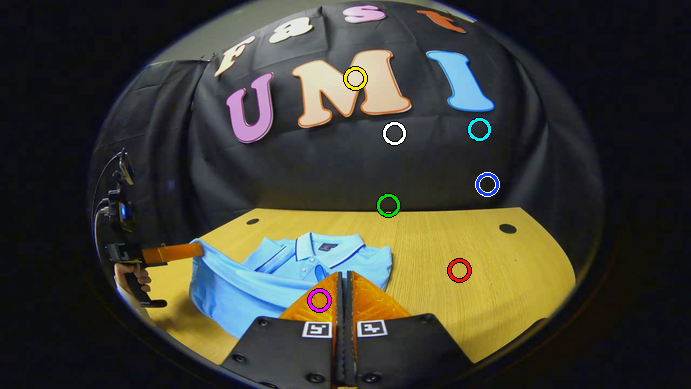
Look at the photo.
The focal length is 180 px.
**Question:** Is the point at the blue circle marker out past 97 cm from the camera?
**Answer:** No.

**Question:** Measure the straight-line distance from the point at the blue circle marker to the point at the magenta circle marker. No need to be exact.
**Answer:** 61 cm.

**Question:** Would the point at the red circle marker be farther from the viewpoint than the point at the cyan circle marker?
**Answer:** No.

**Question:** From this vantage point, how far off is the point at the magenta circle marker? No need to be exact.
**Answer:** 9 cm.

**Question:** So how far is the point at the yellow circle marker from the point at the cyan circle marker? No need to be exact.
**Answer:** 44 cm.

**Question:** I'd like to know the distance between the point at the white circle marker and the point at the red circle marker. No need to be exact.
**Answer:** 44 cm.

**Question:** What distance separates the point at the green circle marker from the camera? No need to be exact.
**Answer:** 57 cm.

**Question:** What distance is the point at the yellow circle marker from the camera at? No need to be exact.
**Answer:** 42 cm.

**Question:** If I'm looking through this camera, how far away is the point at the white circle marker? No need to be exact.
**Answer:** 47 cm.

